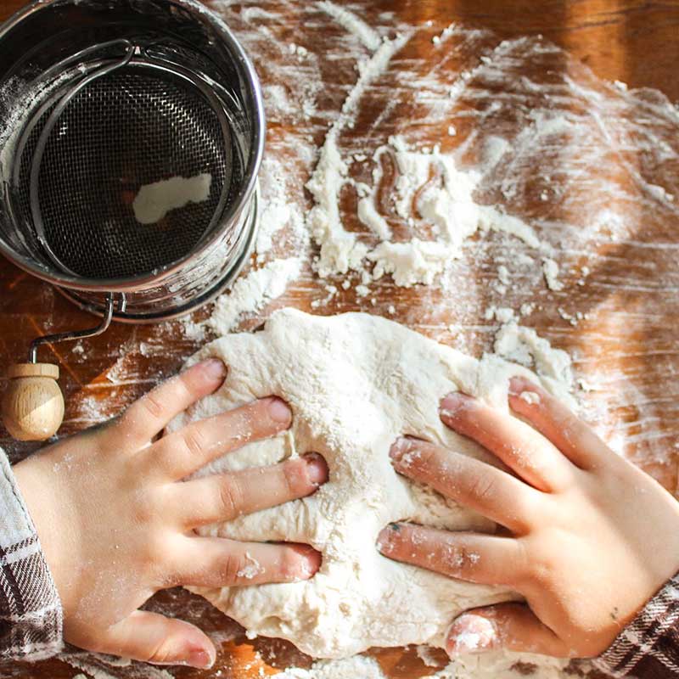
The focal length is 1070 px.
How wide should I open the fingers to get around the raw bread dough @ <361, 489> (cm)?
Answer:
roughly 14.0 cm
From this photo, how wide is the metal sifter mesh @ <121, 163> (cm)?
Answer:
roughly 9.1 cm
